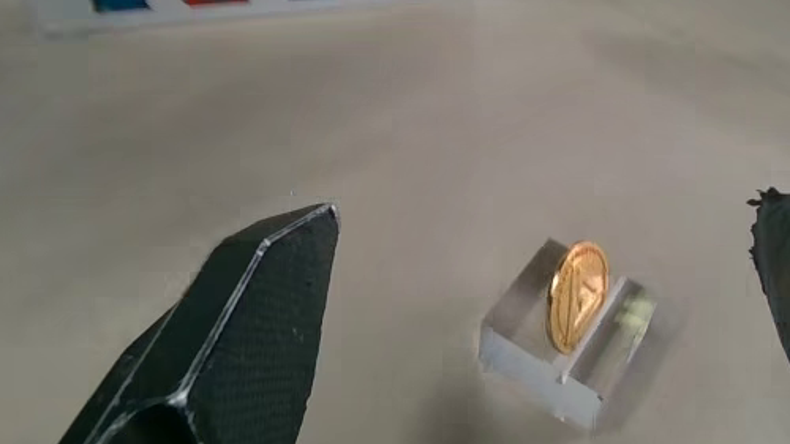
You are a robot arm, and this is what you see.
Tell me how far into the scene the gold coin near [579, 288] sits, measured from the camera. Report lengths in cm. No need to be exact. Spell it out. fourteen centimetres
